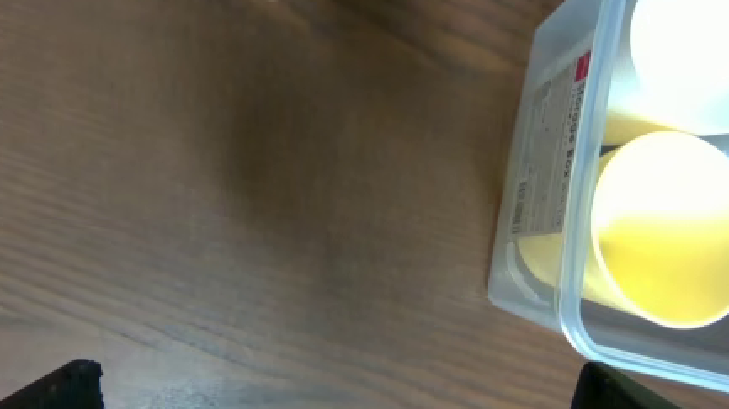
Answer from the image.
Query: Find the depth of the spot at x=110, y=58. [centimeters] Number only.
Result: 27.1
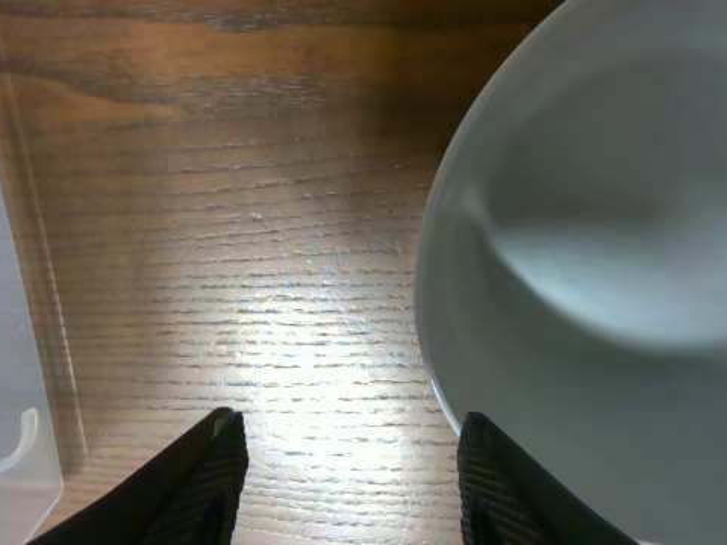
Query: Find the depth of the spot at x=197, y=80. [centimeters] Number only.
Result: 12.8
